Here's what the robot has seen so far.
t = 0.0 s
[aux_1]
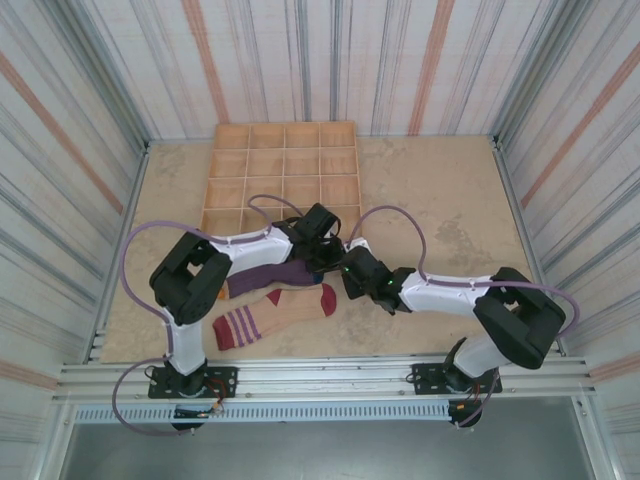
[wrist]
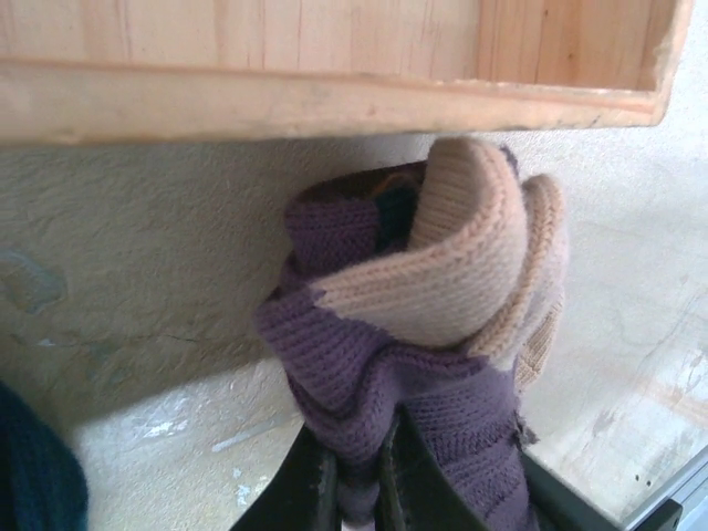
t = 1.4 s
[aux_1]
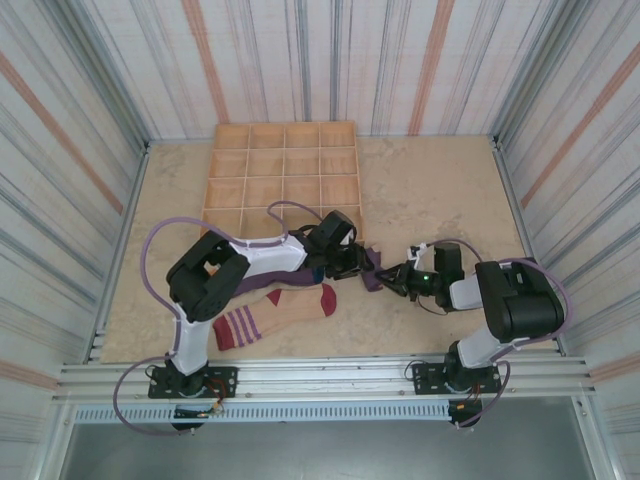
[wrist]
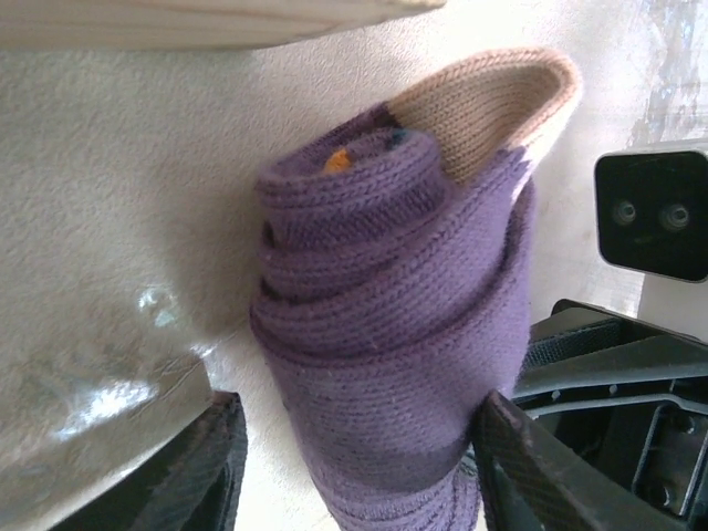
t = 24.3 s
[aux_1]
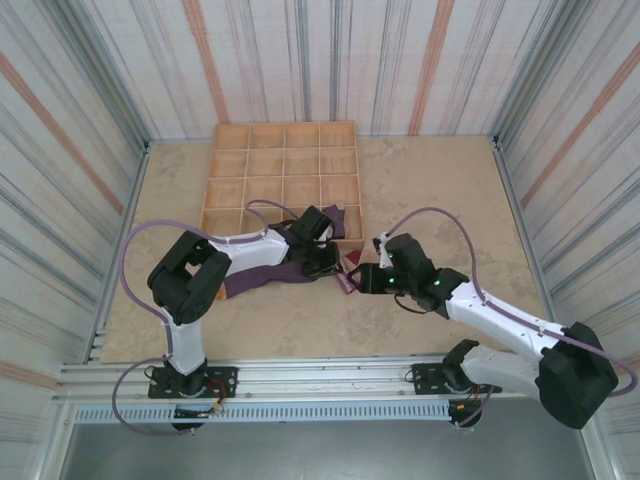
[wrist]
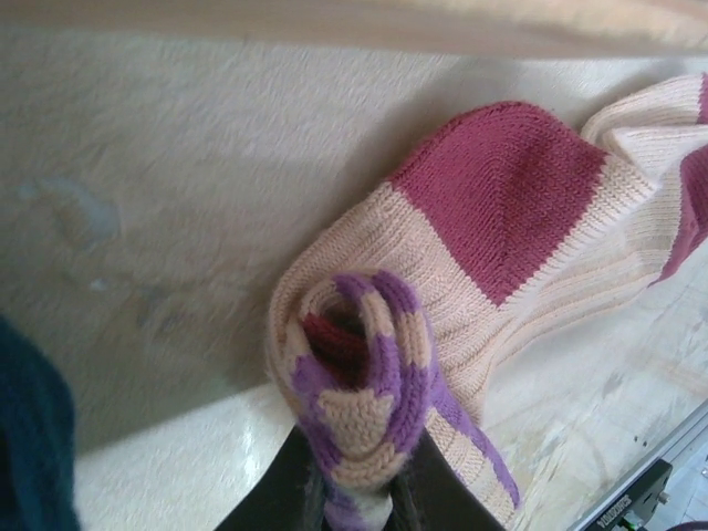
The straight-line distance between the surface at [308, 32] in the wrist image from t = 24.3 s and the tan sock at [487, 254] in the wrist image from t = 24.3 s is 6.3cm.
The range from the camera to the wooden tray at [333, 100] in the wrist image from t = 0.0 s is 4.4cm.
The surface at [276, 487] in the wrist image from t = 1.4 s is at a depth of 12.1cm.
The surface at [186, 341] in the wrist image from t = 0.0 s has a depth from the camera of 9.6cm.
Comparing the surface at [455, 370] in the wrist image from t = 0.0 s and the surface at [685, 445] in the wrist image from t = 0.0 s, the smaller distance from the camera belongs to the surface at [455, 370] in the wrist image from t = 0.0 s.
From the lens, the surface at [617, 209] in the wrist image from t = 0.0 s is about 18.1cm away.
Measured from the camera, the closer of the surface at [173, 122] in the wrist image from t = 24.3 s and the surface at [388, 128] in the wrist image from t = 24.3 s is the surface at [173, 122] in the wrist image from t = 24.3 s.
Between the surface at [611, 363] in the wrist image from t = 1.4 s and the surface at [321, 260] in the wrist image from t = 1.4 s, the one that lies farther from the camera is the surface at [611, 363] in the wrist image from t = 1.4 s.
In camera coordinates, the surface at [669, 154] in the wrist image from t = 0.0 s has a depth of 19.2cm.
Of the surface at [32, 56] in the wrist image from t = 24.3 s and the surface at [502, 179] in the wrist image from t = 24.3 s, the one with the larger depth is the surface at [502, 179] in the wrist image from t = 24.3 s.
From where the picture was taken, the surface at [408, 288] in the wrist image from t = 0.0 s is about 6.3cm away.
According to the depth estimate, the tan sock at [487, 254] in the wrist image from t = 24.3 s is 10.4cm from the camera.
